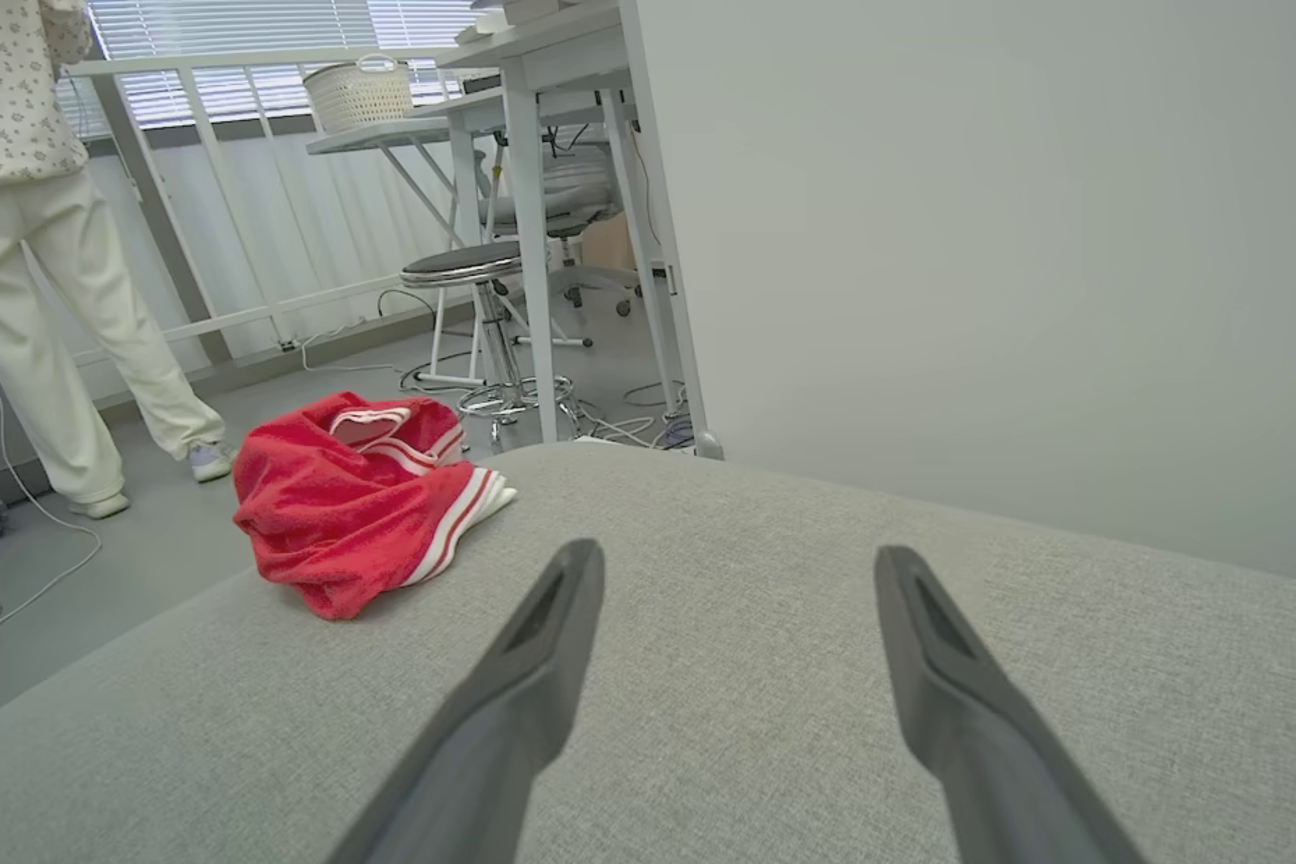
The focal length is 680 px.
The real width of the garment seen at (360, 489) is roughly 15.5cm.
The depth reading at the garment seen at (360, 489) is 41.1cm.
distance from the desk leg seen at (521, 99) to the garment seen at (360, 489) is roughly 91.2cm
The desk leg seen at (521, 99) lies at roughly 106.7cm from the camera.
